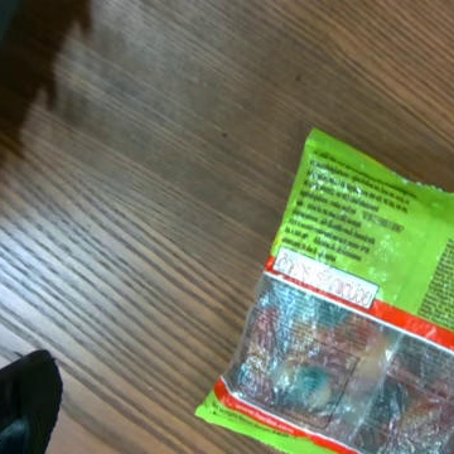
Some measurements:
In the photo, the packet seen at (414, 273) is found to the right of the gripper.
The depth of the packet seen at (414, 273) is 188 mm.
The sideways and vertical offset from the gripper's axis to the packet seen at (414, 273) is 68 mm to the right and 29 mm down.
